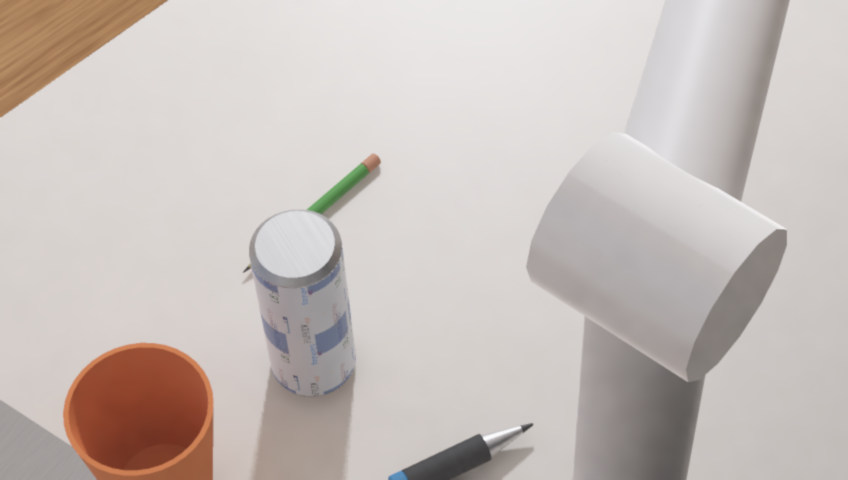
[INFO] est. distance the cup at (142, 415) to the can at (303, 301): 130 millimeters
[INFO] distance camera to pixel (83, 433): 1104 millimeters
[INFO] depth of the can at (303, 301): 1100 millimeters
